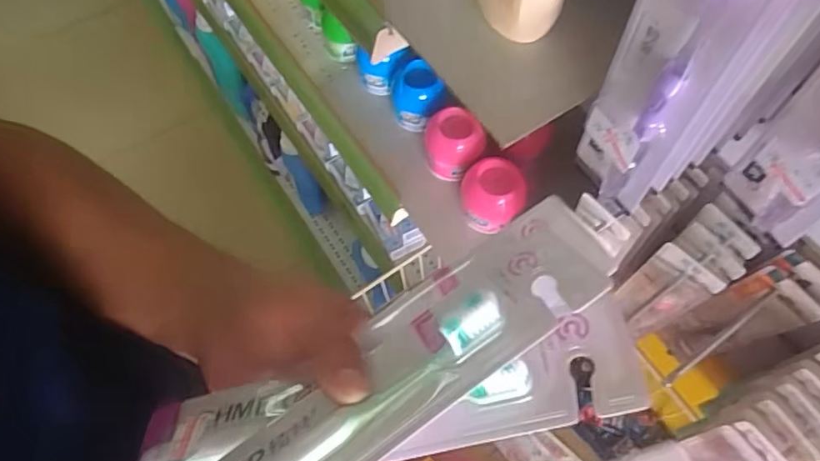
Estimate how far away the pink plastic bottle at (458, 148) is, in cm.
62.6
